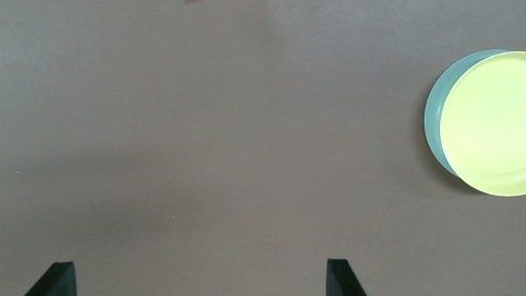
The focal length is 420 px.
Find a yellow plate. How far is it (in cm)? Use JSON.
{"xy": [507, 115], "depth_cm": 54.7}
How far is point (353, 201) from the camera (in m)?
0.574
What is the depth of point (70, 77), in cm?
56.1
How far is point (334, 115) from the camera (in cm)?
56.2
